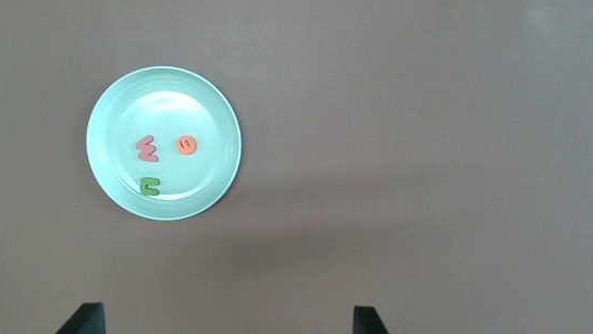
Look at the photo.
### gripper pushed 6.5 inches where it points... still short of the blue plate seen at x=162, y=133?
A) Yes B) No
A

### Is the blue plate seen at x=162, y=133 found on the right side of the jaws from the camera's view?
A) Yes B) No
B

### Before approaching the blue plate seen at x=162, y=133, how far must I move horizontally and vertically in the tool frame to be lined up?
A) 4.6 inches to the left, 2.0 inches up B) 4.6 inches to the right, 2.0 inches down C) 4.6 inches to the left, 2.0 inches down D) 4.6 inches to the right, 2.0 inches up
A

